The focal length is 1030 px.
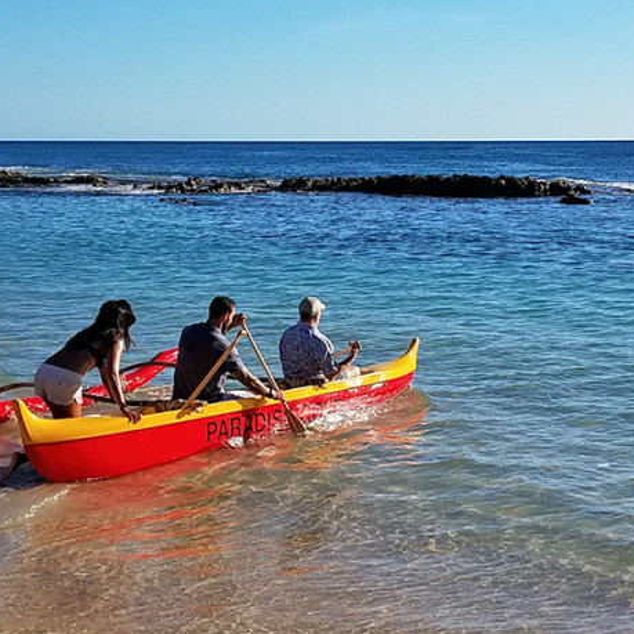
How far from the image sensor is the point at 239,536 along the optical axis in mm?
7922

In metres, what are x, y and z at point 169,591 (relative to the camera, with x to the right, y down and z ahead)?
(-0.90, 1.68, 6.84)

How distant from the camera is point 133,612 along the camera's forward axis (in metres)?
6.51

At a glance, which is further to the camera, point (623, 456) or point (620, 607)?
point (623, 456)

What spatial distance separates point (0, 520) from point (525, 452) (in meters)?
4.43

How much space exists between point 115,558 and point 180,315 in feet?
34.0

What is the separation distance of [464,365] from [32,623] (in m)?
7.98

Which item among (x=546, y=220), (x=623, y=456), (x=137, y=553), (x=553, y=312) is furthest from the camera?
(x=546, y=220)

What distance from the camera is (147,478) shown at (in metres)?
9.51

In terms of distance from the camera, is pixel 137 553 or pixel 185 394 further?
pixel 185 394

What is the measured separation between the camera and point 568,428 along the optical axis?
10.1 m

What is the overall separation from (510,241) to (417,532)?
78.7ft

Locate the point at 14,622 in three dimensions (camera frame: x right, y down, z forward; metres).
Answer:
(-1.71, 1.71, 6.38)

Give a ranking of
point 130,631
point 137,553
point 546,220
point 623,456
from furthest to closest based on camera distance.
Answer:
point 546,220, point 623,456, point 137,553, point 130,631

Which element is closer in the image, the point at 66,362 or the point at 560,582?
the point at 560,582

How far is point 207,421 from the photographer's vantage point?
10165 millimetres

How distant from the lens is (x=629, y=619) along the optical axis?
20.3ft

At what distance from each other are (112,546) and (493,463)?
335 centimetres

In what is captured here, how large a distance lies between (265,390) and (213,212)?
33.6 m

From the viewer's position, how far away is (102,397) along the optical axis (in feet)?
37.1

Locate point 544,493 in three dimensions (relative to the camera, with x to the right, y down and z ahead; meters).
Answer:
(1.82, 1.39, 8.33)

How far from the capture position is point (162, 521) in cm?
830

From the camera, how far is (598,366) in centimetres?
1292
